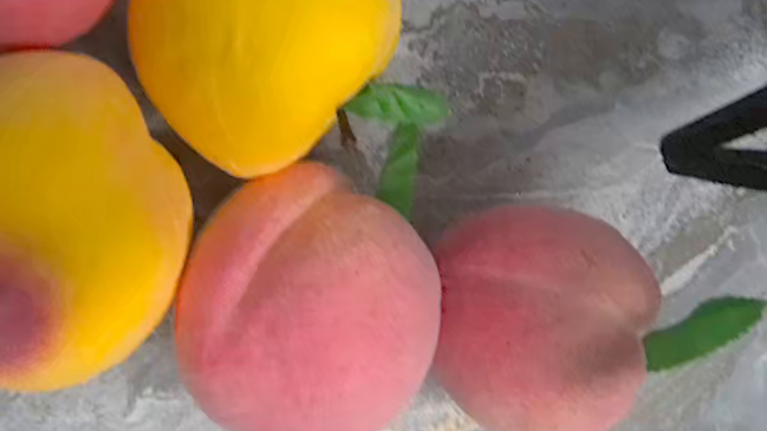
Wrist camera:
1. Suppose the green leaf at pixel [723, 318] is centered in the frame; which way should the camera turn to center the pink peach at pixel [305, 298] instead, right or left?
left
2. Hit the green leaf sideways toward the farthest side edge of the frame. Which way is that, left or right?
left
